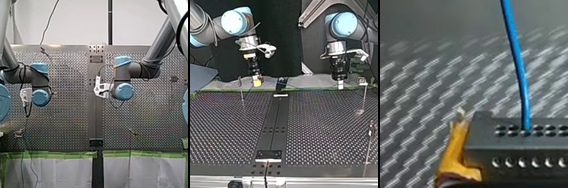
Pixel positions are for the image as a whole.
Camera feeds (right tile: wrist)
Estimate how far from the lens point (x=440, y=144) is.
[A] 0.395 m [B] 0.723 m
[A] 0.395 m
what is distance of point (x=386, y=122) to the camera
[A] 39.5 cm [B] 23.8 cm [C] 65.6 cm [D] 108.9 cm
[A] 39.5 cm
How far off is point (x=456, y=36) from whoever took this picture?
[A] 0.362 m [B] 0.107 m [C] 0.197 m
[A] 0.362 m
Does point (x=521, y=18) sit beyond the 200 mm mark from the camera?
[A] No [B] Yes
[B] Yes
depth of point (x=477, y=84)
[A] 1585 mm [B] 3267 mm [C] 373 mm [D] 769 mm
[C] 373 mm
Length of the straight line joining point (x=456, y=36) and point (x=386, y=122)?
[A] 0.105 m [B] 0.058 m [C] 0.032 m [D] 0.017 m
[A] 0.105 m
